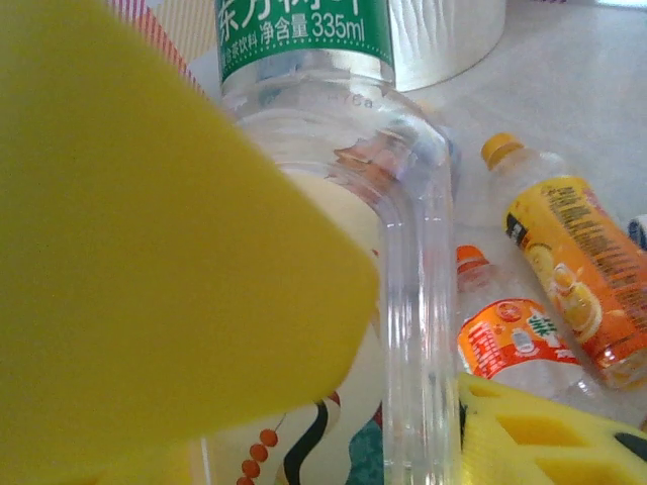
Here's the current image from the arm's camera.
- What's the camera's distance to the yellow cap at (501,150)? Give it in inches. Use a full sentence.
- The yellow cap at (501,150) is at a depth of 12.7 in.
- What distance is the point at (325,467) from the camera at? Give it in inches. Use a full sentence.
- The camera is separated from the point at (325,467) by 2.6 in.
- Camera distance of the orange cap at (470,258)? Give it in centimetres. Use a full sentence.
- The depth of the orange cap at (470,258) is 29.1 cm.
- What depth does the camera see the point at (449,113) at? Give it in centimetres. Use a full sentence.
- Along the camera's viewing axis, the point at (449,113) is 44.0 cm out.
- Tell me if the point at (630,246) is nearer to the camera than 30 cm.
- yes
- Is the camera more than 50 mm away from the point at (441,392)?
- yes
